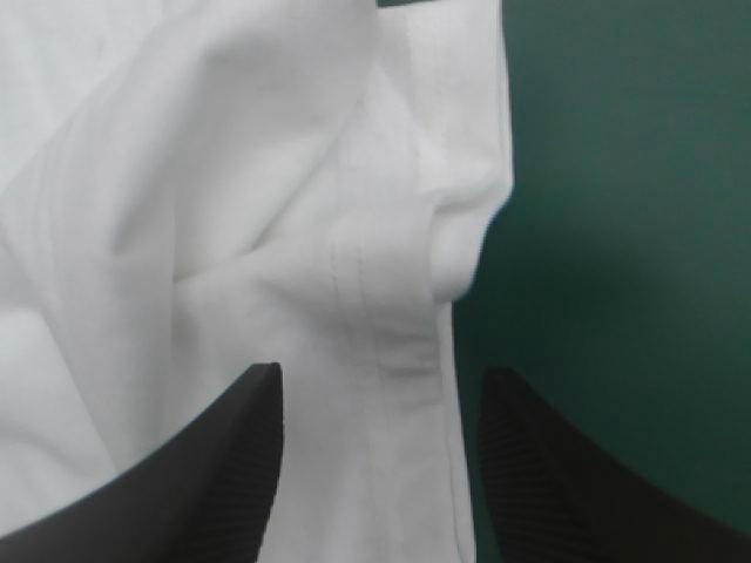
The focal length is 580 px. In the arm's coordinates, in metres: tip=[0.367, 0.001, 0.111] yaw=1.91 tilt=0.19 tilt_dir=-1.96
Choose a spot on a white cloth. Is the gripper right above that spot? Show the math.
White cloth: pixel (275, 184)
Going straight down, the gripper lands at: (397, 347)
Offset right in the image ≈ -0.033 m
Offset up in the image ≈ 0.042 m
Image right, in the arm's axes = (cos(yaw), sin(yaw)) = (cos(1.91), sin(1.91)) = (-0.333, 0.943)
Image up, in the arm's axes = (-sin(yaw), cos(yaw)) = (-0.943, -0.333)
Move = offset right × image right + offset up × image up = -0.033 × (-0.333, 0.943) + 0.042 × (-0.943, -0.333) = (-0.029, -0.045) m
New position = tip + move = (0.367, 0.001) + (-0.029, -0.045) = (0.338, -0.044) m
Distance to move = √((-0.029)² + (-0.045)²) = 0.054 m
Lined up (within 0.02 m)? 0.054 ≥ 0.02, so no
